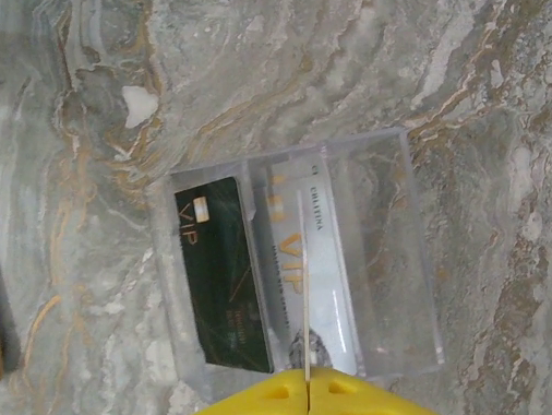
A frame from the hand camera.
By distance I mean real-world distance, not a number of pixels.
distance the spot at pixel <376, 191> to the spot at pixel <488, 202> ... 0.069m
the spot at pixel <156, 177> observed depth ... 0.225m
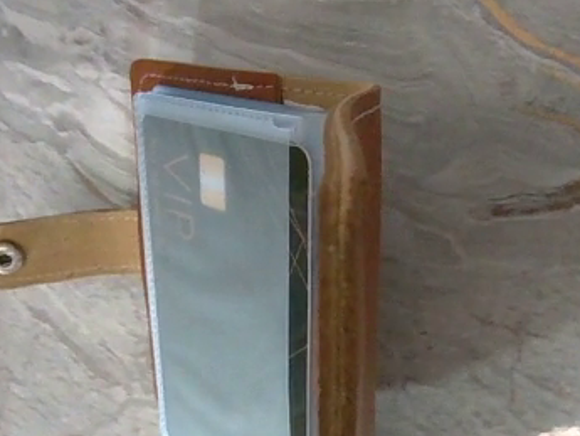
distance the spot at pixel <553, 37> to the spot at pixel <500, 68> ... 0.012m
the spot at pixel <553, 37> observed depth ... 0.130m
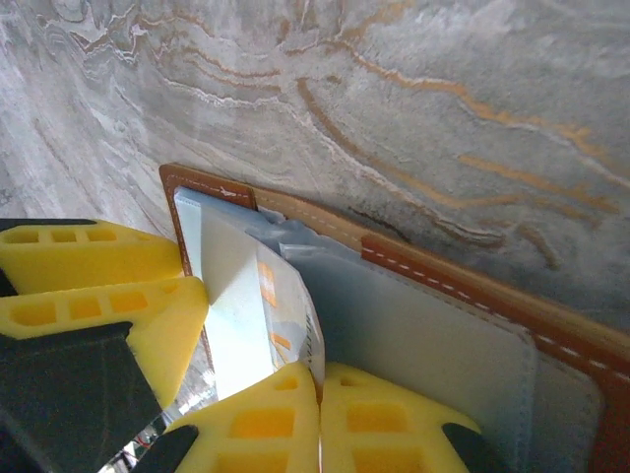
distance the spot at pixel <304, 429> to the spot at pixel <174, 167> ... 0.107m
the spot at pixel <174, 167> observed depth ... 0.138m
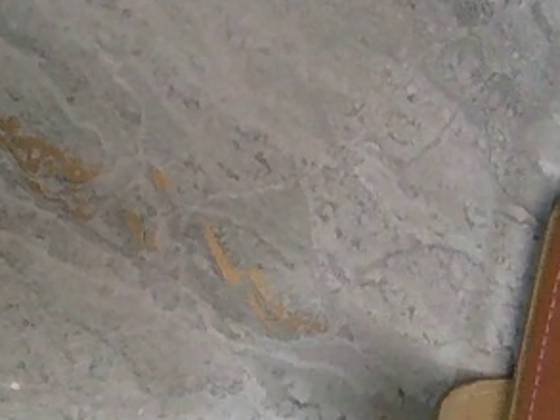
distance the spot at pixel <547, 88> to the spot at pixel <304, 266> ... 0.062m
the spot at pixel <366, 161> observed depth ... 0.146m
